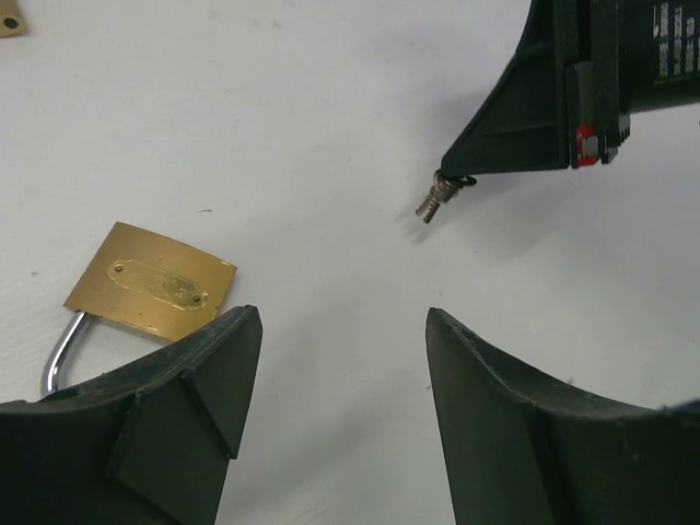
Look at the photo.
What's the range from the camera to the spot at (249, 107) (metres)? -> 0.296 metres
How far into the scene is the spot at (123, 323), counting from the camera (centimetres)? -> 20.2 centimetres
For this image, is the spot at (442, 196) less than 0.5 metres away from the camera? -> Yes
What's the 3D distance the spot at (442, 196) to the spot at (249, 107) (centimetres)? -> 14.6 centimetres
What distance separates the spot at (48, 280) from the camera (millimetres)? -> 213 millimetres
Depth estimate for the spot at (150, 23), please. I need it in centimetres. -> 29.8 centimetres
